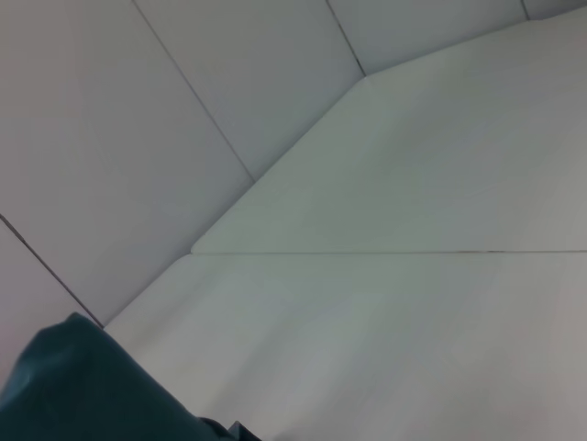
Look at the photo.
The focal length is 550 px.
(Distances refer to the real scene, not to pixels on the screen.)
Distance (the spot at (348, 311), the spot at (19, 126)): 56.6 cm.
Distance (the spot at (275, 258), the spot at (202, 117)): 36.8 cm.
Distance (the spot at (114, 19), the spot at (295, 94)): 37.1 cm.
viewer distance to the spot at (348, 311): 54.7 cm.
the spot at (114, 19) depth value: 87.6 cm.
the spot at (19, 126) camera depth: 80.6 cm.
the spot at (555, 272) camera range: 44.0 cm.
